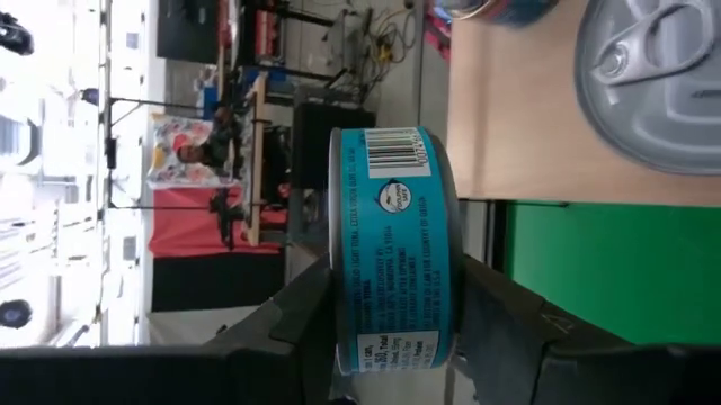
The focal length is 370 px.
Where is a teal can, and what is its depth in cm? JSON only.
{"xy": [388, 248], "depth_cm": 8.6}
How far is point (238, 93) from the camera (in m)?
2.97
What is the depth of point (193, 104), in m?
3.53
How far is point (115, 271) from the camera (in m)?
3.60
